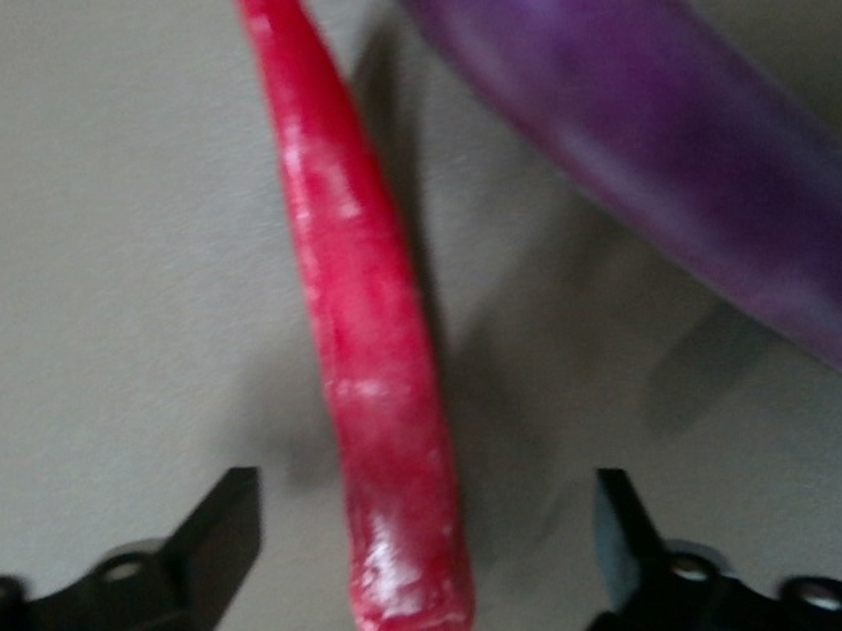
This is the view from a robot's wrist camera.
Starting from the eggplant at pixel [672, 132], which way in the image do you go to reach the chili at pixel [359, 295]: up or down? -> down
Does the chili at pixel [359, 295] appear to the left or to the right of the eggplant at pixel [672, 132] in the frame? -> left
